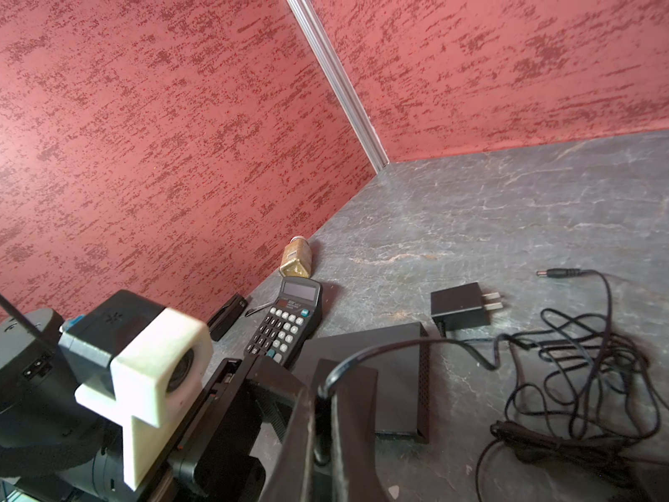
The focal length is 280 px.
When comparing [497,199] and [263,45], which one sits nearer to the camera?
[497,199]

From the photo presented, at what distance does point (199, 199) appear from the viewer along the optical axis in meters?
0.64

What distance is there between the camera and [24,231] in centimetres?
50.4

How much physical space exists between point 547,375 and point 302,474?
0.810 feet

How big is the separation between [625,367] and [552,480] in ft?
0.30

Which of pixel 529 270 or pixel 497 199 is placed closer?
pixel 529 270

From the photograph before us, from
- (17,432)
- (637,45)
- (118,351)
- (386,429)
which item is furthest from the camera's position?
(637,45)

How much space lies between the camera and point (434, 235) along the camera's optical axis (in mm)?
440

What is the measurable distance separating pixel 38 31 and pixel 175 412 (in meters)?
0.73

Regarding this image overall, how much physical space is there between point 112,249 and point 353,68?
2.235 ft

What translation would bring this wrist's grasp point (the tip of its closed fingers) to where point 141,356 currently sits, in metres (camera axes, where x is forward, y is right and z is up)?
(0.005, -0.064, 0.012)

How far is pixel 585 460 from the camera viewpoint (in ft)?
0.61

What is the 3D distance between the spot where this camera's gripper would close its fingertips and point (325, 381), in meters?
0.01

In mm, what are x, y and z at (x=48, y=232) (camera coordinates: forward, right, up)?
(521, -565, 34)

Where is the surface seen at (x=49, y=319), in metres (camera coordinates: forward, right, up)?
(0.160, -0.171, -0.038)

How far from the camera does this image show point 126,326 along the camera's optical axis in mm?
107

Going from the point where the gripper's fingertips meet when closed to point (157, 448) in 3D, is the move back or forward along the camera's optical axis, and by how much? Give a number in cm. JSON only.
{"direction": "forward", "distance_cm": 4.2}

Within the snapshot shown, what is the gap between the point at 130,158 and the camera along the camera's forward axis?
56.3 cm

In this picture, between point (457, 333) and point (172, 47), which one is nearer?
point (457, 333)

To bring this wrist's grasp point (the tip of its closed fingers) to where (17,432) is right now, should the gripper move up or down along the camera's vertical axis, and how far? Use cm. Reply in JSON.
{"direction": "down", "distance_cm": 4.1}

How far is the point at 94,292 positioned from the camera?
57.2 cm

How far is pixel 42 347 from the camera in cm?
14.3

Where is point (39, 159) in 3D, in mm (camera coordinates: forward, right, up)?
(496, -560, 163)

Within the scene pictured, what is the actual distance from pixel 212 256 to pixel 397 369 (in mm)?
543

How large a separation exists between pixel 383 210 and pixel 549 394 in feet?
1.38

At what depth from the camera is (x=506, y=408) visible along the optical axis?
232 millimetres

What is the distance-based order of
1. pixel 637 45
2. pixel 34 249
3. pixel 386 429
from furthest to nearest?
pixel 34 249 → pixel 637 45 → pixel 386 429
